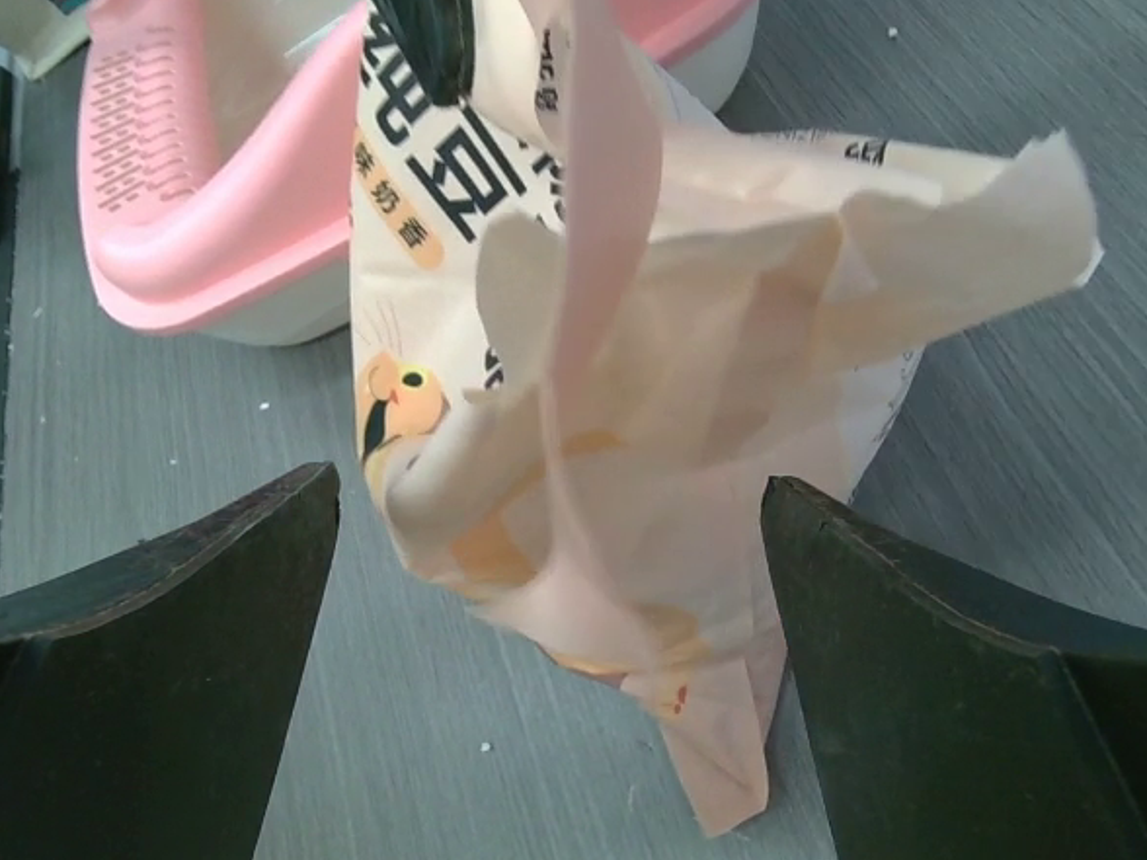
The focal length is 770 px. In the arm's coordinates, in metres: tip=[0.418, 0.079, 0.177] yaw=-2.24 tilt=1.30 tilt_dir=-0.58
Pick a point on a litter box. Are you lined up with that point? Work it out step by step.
Litter box: pixel (221, 67)
Spot straight below the gripper: (686, 611)
Gap right in the image ≈ -0.253 m
Gap up in the image ≈ 0.324 m
Image right, in the arm's axes = (cos(yaw), sin(yaw)) = (cos(-2.24), sin(-2.24)) = (-0.620, -0.784)
Image up, in the arm's axes = (-sin(yaw), cos(yaw)) = (0.784, -0.620)
Move = gap right · image right + gap up · image up = -0.253 · (-0.620, -0.784) + 0.324 · (0.784, -0.620) = (0.411, -0.003) m
New position = tip + move = (0.418, 0.079) + (0.411, -0.003) = (0.829, 0.076) m
Distance to move = √(0.411² + (-0.003)²) = 0.411 m
Lined up (within 0.02 m)? 0.411 ≥ 0.02, so no
